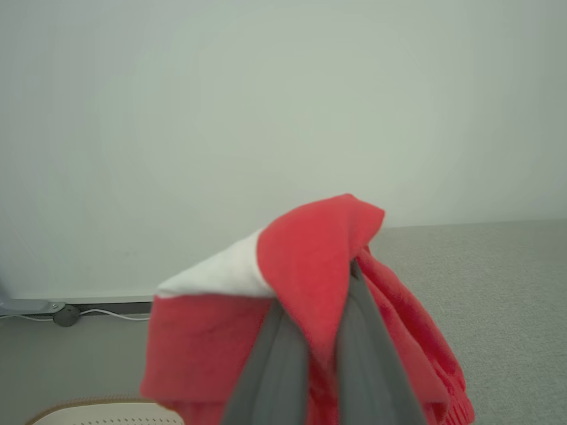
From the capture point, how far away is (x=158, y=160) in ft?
2.158

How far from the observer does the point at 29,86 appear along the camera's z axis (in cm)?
60.3

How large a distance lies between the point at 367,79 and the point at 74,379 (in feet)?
2.744

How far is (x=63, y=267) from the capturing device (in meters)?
0.801

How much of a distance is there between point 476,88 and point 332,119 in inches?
11.17

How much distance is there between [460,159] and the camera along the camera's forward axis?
1.938 feet

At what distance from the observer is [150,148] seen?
2.121 feet

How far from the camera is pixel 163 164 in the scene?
2.168 feet

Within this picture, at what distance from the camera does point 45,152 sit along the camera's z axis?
0.664 m

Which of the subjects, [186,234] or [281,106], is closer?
[281,106]

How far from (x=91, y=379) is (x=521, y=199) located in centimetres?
101.0

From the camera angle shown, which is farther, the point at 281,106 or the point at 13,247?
the point at 13,247

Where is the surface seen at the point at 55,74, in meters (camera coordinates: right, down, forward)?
(-0.443, -0.269, 0.590)

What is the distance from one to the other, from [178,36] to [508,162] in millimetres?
715

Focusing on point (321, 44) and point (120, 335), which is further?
point (120, 335)

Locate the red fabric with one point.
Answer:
[312, 278]

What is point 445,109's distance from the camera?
54.8 centimetres

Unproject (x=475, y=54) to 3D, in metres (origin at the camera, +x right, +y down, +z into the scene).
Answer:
(0.352, -0.292, 0.493)
